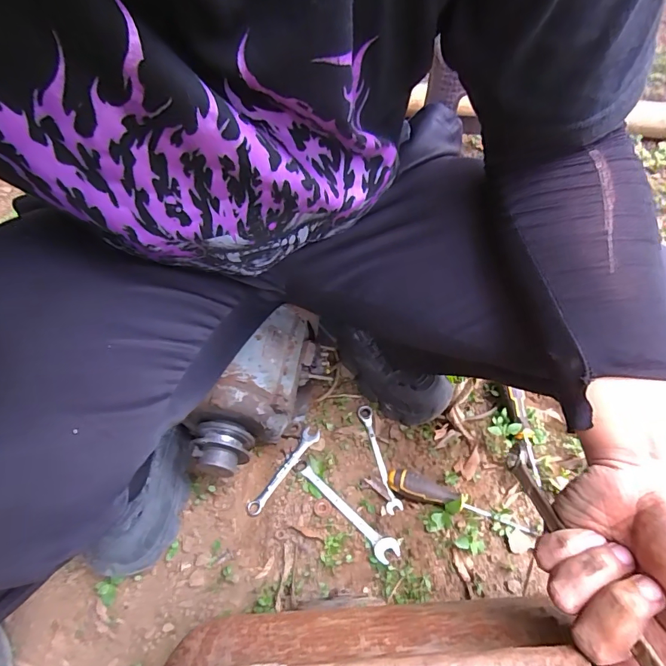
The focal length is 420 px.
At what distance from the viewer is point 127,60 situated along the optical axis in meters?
0.18

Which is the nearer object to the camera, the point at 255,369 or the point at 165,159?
the point at 165,159

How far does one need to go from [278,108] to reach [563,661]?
33.4 cm

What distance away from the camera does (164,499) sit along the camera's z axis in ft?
1.73

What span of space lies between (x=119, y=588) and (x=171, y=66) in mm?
560

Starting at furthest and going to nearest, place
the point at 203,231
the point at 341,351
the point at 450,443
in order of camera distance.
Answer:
the point at 341,351
the point at 450,443
the point at 203,231

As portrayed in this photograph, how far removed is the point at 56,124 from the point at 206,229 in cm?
9.3

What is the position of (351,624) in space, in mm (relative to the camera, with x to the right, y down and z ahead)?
(13, 201, 291)

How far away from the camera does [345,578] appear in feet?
1.68

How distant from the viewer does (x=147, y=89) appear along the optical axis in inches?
7.62

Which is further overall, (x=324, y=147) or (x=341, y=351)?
(x=341, y=351)

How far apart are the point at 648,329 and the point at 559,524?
13.0cm

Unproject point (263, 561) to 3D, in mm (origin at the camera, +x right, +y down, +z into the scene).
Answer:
(-86, 283, 522)

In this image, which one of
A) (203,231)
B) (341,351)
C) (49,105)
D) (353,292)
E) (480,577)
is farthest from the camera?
(341,351)

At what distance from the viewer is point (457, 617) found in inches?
11.31

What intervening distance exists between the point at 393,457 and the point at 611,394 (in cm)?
37.3

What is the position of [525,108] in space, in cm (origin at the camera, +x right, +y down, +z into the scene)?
(12.2, -14.3, 26.8)

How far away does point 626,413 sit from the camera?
0.25 meters

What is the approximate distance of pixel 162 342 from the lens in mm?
312

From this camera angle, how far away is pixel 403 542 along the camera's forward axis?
52.7 centimetres

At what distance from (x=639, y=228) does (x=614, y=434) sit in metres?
0.13

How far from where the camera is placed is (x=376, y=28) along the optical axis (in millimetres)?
216

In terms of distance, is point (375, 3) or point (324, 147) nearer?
point (375, 3)
